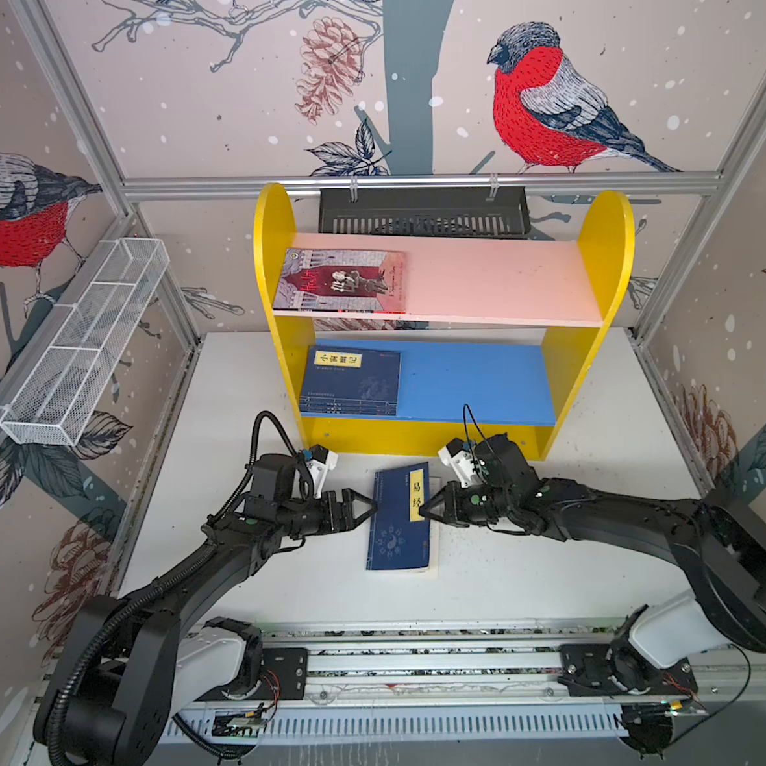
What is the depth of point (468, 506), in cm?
75.9
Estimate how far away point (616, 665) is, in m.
0.67
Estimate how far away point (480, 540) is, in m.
0.89
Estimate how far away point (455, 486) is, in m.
0.77
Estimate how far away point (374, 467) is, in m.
0.98
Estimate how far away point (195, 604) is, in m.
0.49
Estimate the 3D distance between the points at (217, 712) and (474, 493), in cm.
51.7
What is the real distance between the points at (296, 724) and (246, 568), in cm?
30.5
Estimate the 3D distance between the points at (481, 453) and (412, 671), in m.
0.38
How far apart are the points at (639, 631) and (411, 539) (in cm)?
36.7
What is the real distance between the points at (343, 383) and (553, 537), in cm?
46.1
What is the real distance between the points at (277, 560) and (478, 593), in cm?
36.6
